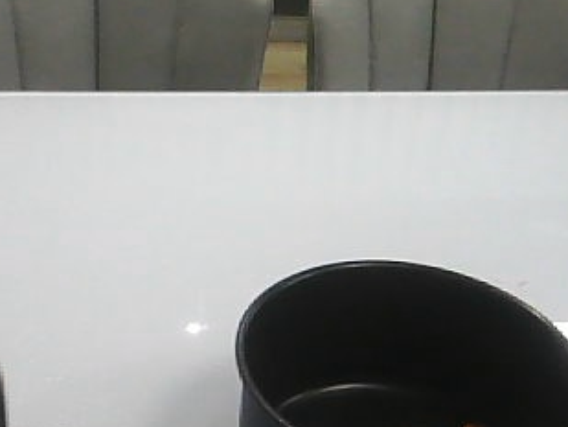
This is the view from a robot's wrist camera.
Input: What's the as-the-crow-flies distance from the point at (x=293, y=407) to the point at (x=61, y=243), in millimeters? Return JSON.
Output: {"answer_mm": 241}
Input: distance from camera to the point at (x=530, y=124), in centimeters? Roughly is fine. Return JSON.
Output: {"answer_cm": 95}
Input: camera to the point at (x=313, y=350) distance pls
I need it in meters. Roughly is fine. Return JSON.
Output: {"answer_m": 0.52}
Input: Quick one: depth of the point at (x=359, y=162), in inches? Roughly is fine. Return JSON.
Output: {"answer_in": 33}
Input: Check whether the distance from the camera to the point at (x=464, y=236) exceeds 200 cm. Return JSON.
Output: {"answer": false}
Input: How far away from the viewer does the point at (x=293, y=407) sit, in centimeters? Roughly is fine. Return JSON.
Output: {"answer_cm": 52}
